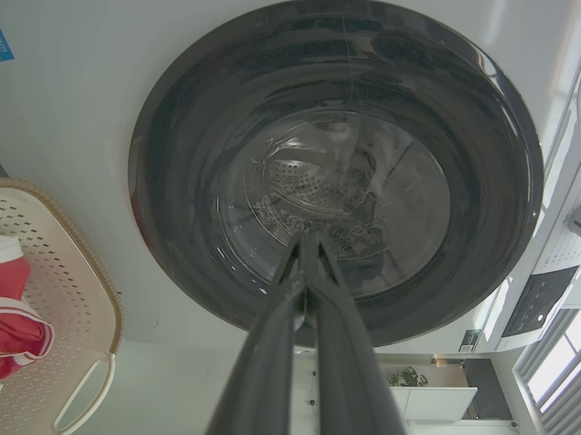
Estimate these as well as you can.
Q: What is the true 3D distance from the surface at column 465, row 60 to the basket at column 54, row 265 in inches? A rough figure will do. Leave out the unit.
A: 22
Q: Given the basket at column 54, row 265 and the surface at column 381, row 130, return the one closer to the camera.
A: surface at column 381, row 130
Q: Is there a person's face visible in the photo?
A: No, no person's face is visible.
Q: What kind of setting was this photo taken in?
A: An indoor laundry area
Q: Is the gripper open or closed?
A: Closed, or nearly so
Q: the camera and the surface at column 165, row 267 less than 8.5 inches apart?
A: No
